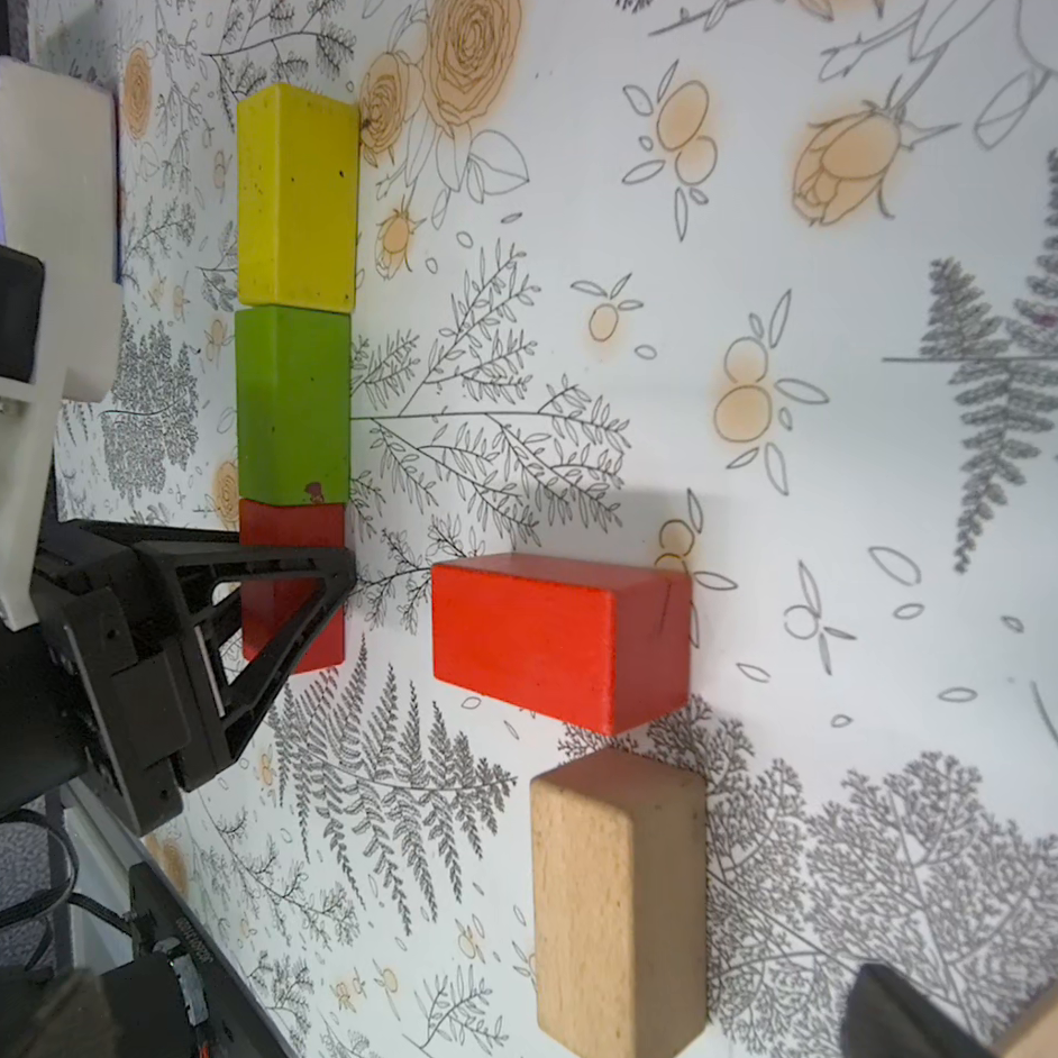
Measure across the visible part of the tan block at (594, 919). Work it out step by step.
Physical size ≈ 3.9 cm
Edge pixels: (535, 919), (705, 919)
Size in the image = 705 - 535 = 170 px
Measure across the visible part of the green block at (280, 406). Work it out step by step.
Physical size ≈ 3.8 cm
Edge pixels: (237, 406), (348, 406)
Size in the image = 348 - 237 = 111 px
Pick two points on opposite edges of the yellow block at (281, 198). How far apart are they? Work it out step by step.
Physical size ≈ 3.8 cm
Edge pixels: (238, 198), (357, 198)
Size in the image = 357 - 238 = 119 px
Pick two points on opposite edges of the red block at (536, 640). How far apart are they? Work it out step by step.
Physical size ≈ 6.3 cm
Edge pixels: (432, 629), (689, 658)
Size in the image = √((689 - 432)² + (658 - 629)²) = 259 px
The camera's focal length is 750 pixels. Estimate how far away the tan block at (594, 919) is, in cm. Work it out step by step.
Distance from the camera = focal length × physical size / size in the image = 750 × 3.9 / 170 = 17.2 cm
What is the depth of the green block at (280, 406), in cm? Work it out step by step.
Distance from the camera = focal length × physical size / size in the image = 750 × 3.8 / 111 = 25.7 cm
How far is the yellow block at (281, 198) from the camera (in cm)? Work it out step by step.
Distance from the camera = focal length × physical size / size in the image = 750 × 3.8 / 119 = 23.9 cm
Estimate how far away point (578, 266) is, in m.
0.186
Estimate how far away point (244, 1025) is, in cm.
38.2
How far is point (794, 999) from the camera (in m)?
0.163
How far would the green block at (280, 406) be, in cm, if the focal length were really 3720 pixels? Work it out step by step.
Distance from the camera = focal length × physical size / size in the image = 3720 × 3.8 / 111 = 127.4 cm
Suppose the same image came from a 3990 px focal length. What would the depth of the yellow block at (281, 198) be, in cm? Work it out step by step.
Distance from the camera = focal length × physical size / size in the image = 3990 × 3.8 / 119 = 127.4 cm
